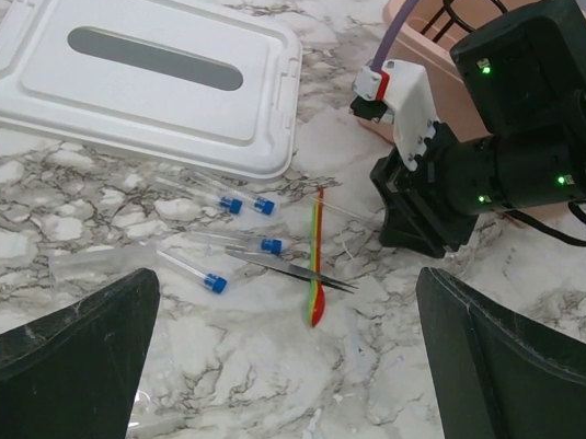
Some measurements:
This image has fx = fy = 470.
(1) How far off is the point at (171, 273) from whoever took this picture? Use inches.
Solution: 15.8 inches
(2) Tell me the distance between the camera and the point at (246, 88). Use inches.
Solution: 19.5 inches
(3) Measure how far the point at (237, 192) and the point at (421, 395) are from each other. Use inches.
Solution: 9.8 inches
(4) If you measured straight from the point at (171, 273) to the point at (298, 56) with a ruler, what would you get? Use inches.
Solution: 11.5 inches
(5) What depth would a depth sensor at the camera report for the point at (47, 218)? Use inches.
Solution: 15.5 inches
